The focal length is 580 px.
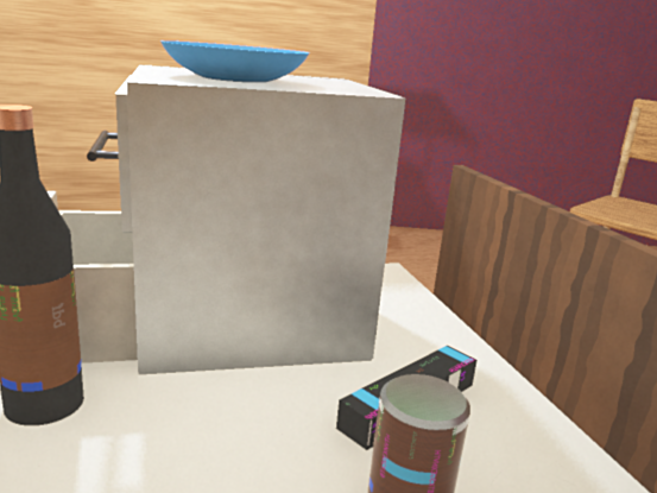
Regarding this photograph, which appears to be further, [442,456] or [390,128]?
[390,128]

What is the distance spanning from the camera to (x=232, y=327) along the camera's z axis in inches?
26.44

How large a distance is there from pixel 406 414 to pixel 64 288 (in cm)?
33.6

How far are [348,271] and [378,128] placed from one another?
16.8 centimetres

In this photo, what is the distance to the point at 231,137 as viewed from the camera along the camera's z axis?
0.597 m

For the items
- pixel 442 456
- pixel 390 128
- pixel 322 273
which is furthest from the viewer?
pixel 322 273

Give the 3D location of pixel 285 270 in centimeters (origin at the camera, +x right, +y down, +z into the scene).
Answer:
(-4.9, 2.7, 66.3)

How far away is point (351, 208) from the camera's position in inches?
25.84

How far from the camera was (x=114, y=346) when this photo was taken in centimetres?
66.2

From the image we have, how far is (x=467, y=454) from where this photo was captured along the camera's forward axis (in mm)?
579

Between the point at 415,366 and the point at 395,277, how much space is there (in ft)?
1.175

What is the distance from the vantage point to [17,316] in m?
0.525

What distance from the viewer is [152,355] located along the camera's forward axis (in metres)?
0.660

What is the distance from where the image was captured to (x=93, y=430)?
56.7cm

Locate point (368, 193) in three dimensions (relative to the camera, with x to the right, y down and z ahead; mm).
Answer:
(45, -60, 655)

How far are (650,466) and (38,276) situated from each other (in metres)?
0.676

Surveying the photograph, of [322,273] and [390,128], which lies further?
[322,273]

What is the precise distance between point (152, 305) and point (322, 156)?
9.78 inches

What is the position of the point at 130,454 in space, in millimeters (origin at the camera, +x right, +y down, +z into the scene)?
(-186, 194, 540)

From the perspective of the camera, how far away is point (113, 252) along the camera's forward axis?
2.710 ft

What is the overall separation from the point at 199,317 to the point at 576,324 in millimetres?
484

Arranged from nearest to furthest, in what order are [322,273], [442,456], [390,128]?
[442,456], [390,128], [322,273]
